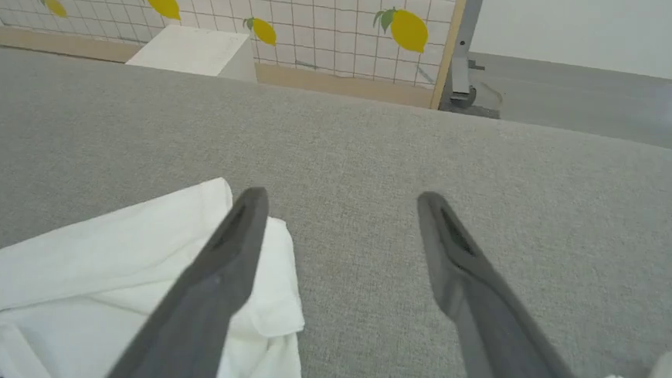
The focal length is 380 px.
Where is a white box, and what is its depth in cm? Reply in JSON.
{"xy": [189, 49], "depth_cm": 88.1}
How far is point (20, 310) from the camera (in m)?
0.212
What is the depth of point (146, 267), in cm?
22.2
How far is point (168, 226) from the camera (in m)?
0.244
